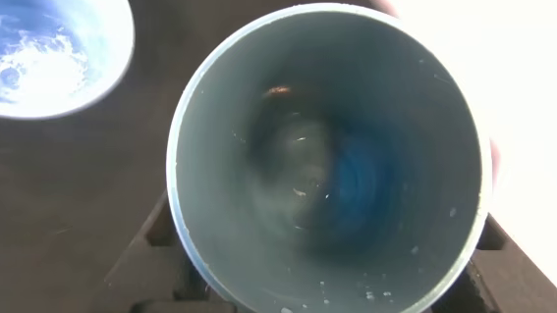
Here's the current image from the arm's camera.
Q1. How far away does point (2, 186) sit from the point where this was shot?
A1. 19.4 centimeters

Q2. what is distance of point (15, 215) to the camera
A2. 19.7 centimeters

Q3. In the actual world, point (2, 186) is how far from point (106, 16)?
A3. 13.0 centimeters

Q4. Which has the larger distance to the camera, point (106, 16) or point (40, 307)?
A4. point (40, 307)

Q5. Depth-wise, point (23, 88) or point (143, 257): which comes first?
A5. point (143, 257)

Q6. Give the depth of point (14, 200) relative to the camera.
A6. 19.7 centimeters

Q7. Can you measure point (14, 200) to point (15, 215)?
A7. 0.9 centimeters

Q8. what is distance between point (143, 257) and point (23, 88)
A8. 16.9 centimeters

